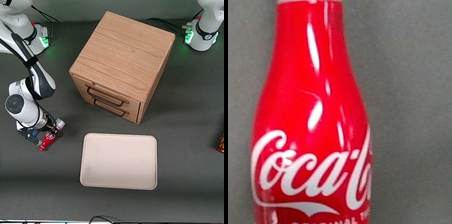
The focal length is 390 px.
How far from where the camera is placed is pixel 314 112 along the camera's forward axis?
14.1 centimetres

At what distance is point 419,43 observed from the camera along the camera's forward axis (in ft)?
0.622

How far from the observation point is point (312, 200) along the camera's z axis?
14.1 centimetres

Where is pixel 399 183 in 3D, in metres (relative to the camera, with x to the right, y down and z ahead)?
(0.029, 0.035, 0.198)

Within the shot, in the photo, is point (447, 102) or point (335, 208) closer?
point (335, 208)

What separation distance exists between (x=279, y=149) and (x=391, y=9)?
89 millimetres

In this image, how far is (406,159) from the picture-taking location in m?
0.196

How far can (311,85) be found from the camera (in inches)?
5.62

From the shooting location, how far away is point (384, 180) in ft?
0.647

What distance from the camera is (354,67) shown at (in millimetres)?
189

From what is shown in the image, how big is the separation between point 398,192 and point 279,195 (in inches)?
3.03

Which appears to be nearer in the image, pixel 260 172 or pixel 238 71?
pixel 260 172

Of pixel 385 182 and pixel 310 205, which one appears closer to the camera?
pixel 310 205

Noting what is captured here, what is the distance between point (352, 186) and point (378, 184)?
2.13 inches

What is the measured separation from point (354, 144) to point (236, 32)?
0.084 meters

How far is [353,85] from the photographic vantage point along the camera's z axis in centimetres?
15.3

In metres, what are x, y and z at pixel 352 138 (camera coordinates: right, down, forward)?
(0.004, 0.010, 0.145)

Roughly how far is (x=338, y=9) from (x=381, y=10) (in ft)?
0.139

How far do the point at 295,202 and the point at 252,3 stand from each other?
9.8cm

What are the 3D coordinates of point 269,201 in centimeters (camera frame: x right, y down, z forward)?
(-2.7, 3.3, 14.4)

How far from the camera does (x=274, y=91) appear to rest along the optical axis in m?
0.148
